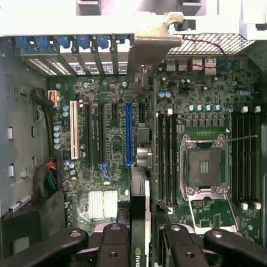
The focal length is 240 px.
The camera is separated from the processor socket near (203,169) by 37.1 cm.
The camera is separated from pixel (37,67) by 29.8 cm.
The camera is separated from pixel (23,234) by 23.6 cm.
The camera is separated from pixel (165,112) by 36.1 cm.
The camera is separated from pixel (168,5) by 38.1 cm.
The camera is separated from pixel (111,17) by 21.2 cm.
The distance from the camera to pixel (45,156) exceeds that to pixel (56,49) by 9.3 cm.
